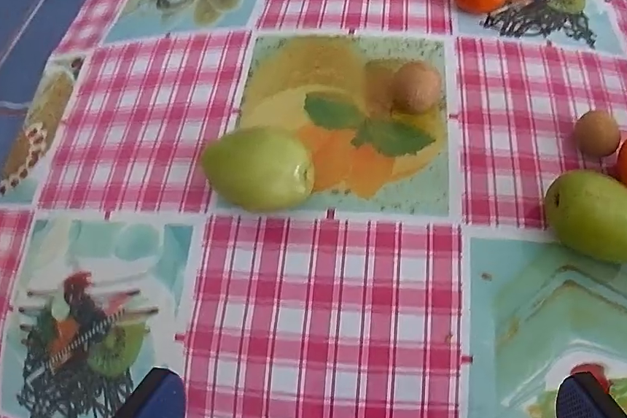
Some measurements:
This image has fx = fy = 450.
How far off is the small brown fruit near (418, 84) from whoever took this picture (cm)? 21.3 cm.
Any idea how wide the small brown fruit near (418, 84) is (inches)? About 1.0 in, judging by the image.
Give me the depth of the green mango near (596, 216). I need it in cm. The depth is 17.7 cm.
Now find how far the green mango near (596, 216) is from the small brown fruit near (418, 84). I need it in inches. Approximately 4.2 in.
